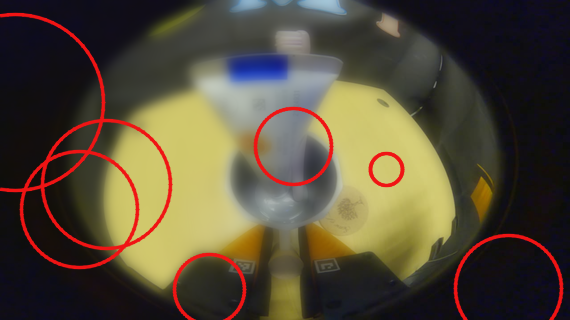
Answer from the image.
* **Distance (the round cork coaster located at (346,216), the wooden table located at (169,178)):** 34.6cm
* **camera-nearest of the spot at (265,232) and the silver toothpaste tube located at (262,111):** the silver toothpaste tube located at (262,111)
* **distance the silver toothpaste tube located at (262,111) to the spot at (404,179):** 37.3cm
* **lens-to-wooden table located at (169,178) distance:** 21.9cm
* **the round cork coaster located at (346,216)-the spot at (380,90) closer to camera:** the round cork coaster located at (346,216)
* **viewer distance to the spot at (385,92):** 46.3cm
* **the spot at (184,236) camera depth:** 17.0cm
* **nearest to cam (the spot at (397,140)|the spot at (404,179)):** the spot at (404,179)
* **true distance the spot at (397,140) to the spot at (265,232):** 42.9cm
